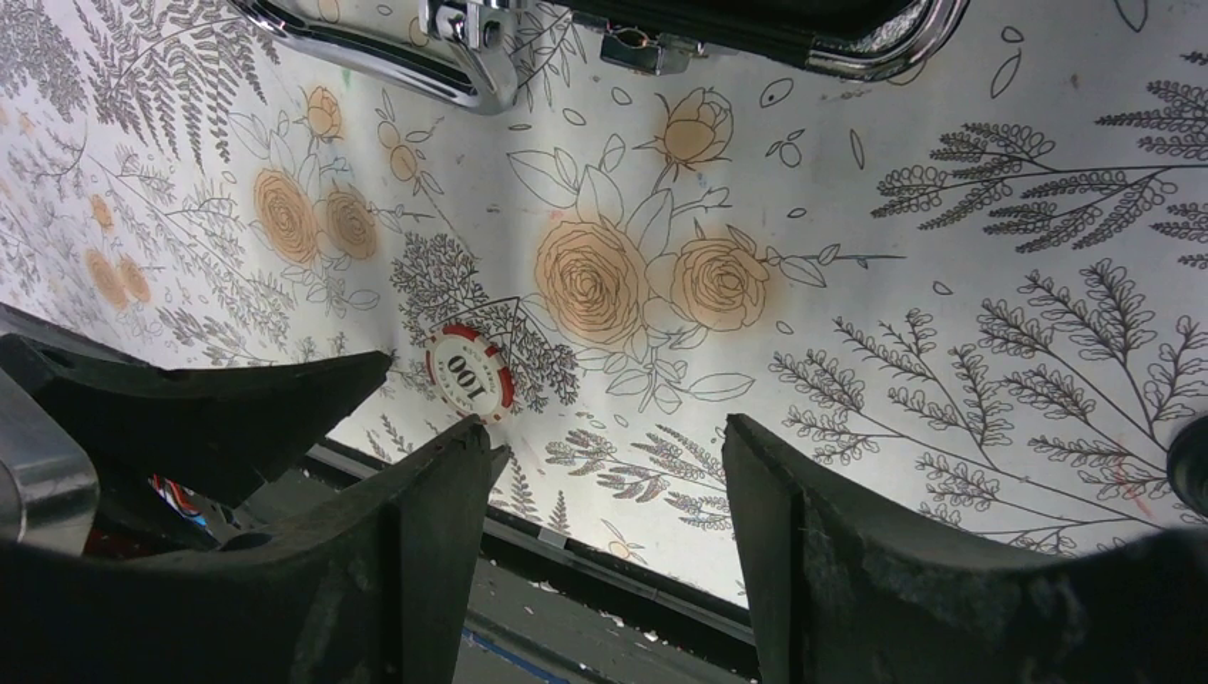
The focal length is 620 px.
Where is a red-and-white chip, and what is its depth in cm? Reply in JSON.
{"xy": [467, 371], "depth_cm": 22.8}
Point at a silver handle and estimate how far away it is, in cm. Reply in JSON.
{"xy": [476, 86], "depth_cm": 15.5}
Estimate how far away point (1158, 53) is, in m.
0.103
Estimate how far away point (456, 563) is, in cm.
11.4
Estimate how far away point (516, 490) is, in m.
0.247
